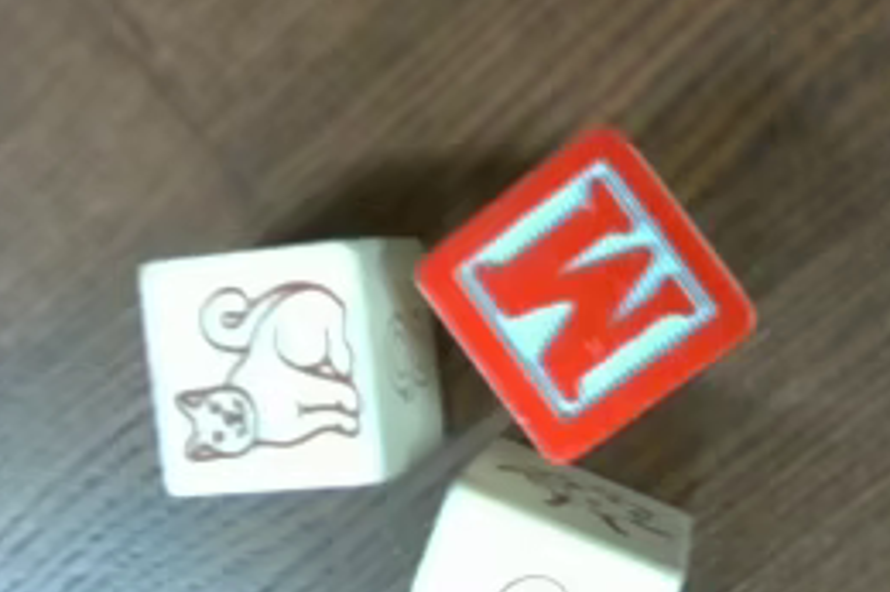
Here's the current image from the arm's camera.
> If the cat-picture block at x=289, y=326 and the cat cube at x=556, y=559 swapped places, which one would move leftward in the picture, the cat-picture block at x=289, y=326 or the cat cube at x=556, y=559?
the cat cube
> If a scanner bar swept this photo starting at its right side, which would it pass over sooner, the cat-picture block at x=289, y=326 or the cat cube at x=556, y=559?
the cat cube
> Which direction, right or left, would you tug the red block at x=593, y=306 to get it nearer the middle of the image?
left
